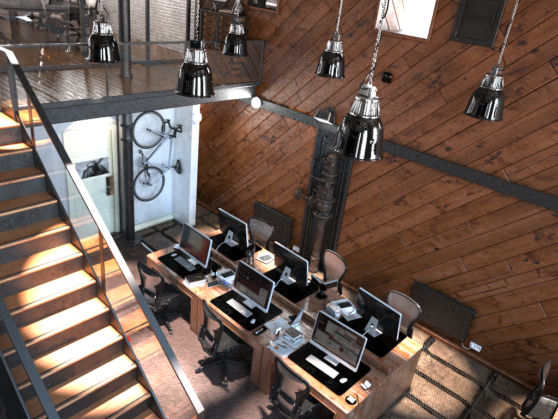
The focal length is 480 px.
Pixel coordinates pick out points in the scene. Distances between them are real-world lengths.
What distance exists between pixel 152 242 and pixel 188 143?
6.90 ft

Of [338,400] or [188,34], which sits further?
[188,34]

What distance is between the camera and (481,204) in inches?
272

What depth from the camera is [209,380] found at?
6598mm

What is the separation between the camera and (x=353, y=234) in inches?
339

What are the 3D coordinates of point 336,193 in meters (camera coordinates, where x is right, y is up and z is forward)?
(1.04, 0.29, 8.72)

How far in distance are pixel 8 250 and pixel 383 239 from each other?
18.3ft

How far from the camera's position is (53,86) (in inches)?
248

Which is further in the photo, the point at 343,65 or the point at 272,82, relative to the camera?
the point at 272,82

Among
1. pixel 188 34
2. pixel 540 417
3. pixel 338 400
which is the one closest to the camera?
pixel 338 400

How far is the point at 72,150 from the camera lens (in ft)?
27.7

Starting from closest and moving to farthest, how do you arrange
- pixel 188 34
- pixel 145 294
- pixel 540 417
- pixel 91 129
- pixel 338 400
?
pixel 338 400 → pixel 540 417 → pixel 145 294 → pixel 91 129 → pixel 188 34

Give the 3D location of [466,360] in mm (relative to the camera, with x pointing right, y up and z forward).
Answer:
(2929, -2358, 7562)

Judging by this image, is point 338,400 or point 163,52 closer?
point 338,400

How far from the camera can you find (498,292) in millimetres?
7093

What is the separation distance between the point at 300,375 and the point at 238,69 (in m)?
5.38

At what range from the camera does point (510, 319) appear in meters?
7.07

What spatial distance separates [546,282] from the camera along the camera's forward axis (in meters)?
6.60

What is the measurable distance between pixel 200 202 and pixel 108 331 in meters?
6.21

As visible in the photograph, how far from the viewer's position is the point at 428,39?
6.79m

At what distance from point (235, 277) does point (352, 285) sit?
2.74m

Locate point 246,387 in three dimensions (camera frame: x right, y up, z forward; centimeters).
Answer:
(-44, -241, 657)

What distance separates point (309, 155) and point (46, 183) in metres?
4.62
